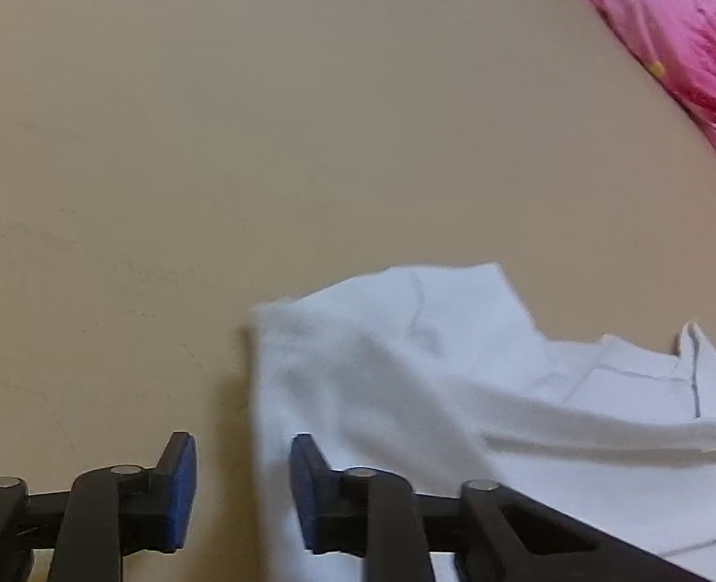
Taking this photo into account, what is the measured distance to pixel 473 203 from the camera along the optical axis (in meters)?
0.38

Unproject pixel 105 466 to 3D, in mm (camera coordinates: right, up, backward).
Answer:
(-91, -65, -181)

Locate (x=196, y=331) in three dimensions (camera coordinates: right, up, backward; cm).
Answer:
(-6.8, -1.7, -22.9)

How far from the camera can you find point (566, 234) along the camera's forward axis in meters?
0.42

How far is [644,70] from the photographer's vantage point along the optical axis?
1014 millimetres

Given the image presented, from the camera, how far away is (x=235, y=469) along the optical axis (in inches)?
7.95

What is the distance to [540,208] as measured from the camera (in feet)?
1.38

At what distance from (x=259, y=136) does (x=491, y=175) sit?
0.607ft

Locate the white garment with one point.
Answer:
(486, 410)

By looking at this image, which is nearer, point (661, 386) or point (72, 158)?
point (72, 158)

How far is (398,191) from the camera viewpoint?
0.34 m

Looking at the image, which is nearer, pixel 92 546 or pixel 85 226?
pixel 92 546

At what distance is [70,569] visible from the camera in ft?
0.20

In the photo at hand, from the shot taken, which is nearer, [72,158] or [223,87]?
[72,158]

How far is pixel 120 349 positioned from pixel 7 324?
4.9 cm

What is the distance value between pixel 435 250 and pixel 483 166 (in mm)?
122

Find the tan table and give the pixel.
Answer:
[111,148]

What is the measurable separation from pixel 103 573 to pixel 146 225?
0.21 meters

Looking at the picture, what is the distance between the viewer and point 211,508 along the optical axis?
188mm
